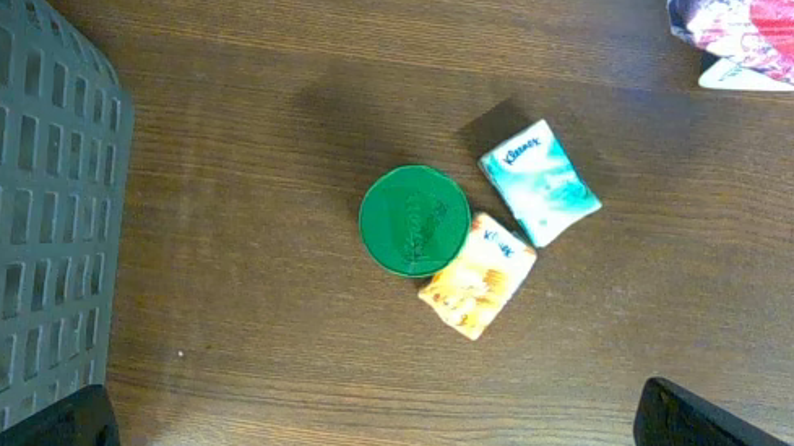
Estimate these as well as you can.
**Where is the teal packet left-right relative to the gripper fingers, and how far?**
Probably 101 millimeters to the right.

**how far forward along the gripper's axis is the green lid relative to the finger tips**
About 209 millimeters, forward only.

**Would a move to the left bring the gripper in line with the green lid?**
No

**Question for the scene: gripper goes 500 millimeters ahead in its facing direction — is the teal packet still beyond it?**
No

